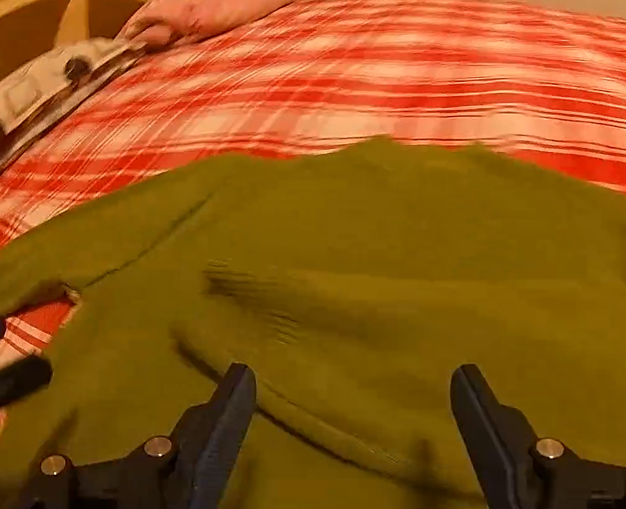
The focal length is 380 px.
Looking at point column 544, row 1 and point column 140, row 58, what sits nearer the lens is point column 140, row 58.
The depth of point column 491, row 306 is 17 centimeters.
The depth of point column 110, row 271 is 26 centimeters.
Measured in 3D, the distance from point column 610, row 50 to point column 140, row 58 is 112 centimeters.
